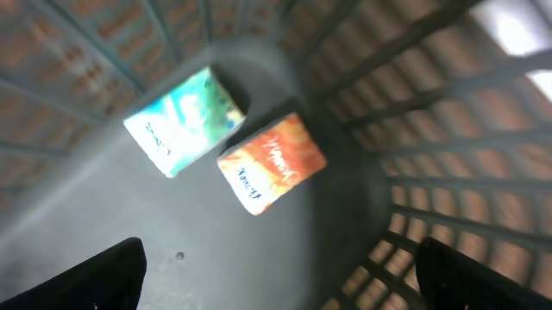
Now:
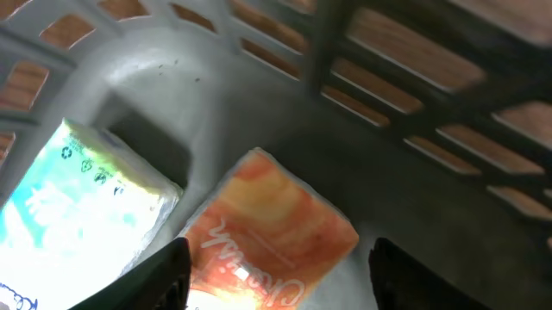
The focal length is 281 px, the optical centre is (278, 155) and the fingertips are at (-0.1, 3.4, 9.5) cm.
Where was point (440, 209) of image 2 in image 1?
[356, 168]
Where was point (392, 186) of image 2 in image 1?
[339, 152]
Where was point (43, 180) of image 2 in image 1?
[192, 92]
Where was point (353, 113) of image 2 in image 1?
[334, 113]
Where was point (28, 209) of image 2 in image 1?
[179, 104]
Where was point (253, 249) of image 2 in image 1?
[285, 153]
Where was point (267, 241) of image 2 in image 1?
[291, 151]
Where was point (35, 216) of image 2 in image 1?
[183, 108]
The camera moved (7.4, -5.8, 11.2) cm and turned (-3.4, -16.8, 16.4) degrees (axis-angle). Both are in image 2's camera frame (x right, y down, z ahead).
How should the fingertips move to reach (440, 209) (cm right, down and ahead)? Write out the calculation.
Match in image 1: (356, 168)
Lens distortion: small
Corrected for the turn = (356, 168) rotated by (3.4, 16.8, -16.4) degrees = (453, 113)
Parallax in y = 113 - 209 = -96 px
Pixels from centre = 113 - 155 = -42 px
Depth = (focal length × move down - pixels from centre × move ahead) / parallax = (281 × (-5.8) - (-42) × 11.2) / (-96) = (-1629.8 - (-470.4)) / (-96) = -1159.4 / (-96) = 12.1 cm
Right of the camera = (x - centre x) × depth / focal length = (440 - 278) × 12.1 / 281 = 7.0 cm
Down from the camera = (y - centre y) × depth / focal length = (209 - 155) × 12.1 / 281 = 2.3 cm
From the fingertips = (right, down, depth) - fingertips = (7.0, 2.3, 12.1) - (-0.1, 3.4, 9.5) = (7.1, -1.1, 2.6) cm
Between the fingers? no
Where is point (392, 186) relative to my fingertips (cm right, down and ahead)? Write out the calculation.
Match in image 1: (339, 152)
Lens distortion: small
Corrected for the turn = (339, 152) rotated by (3.4, 16.8, -16.4) degrees = (427, 102)
Parallax in y = 102 - 186 = -84 px
Pixels from centre = 102 - 155 = -53 px
Depth = (focal length × move down - pixels from centre × move ahead) / parallax = (281 × (-5.8) - (-53) × 11.2) / (-84) = (-1629.8 - (-593.6)) / (-84) = -1036.2 / (-84) = 12.3 cm
Right of the camera = (x - centre x) × depth / focal length = (392 - 278) × 12.3 / 281 = 5.0 cm
Down from the camera = (y - centre y) × depth / focal length = (186 - 155) × 12.3 / 281 = 1.4 cm
From the fingertips = (right, down, depth) - fingertips = (5.0, 1.4, 12.3) - (-0.1, 3.4, 9.5) = (5.1, -2.0, 2.8) cm
Between the fingers? no
